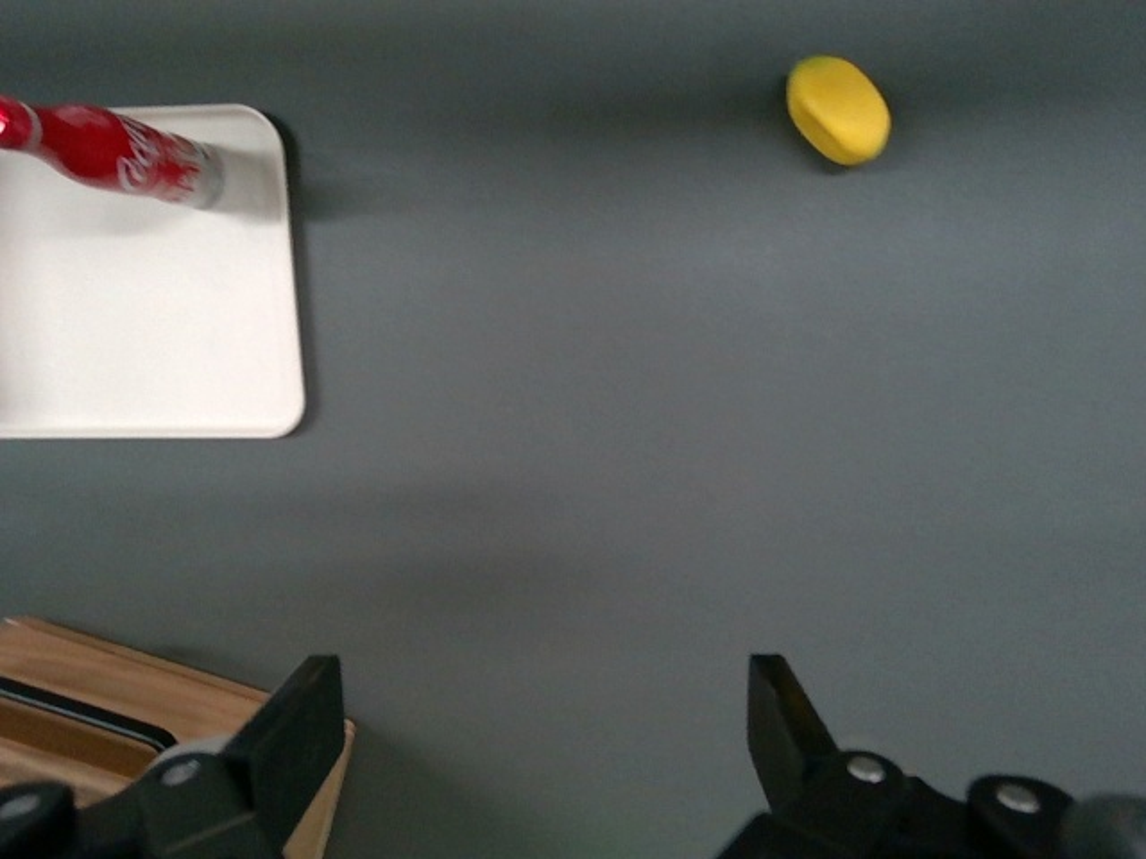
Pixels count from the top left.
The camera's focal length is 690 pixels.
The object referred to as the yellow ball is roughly 8.6 centimeters long.
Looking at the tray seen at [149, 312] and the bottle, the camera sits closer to the bottle.
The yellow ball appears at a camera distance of 47.9 centimeters.
